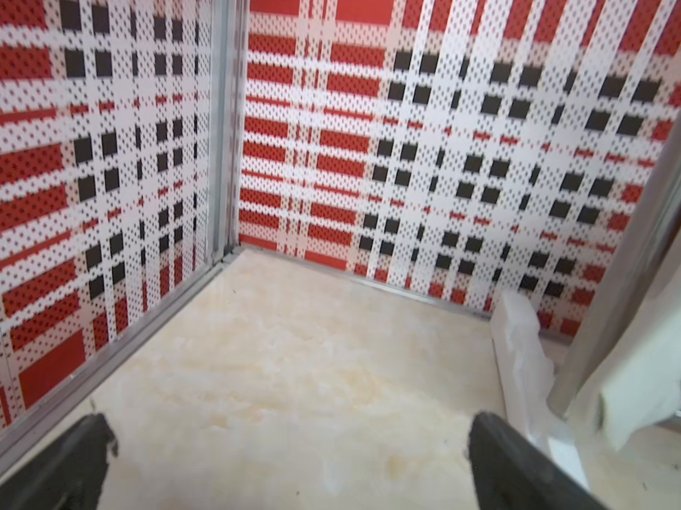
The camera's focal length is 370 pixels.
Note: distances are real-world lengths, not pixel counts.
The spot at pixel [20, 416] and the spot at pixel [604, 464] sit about 0.50 meters from each other.
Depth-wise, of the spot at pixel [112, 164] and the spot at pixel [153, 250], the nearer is the spot at pixel [112, 164].
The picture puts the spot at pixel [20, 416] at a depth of 0.31 meters.
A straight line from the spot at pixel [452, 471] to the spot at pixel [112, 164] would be 0.39 meters long.
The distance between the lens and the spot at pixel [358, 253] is 0.58 meters.
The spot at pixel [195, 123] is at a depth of 0.46 meters.
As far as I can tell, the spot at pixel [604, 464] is 0.35 meters from the camera.
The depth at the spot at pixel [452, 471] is 0.32 meters.
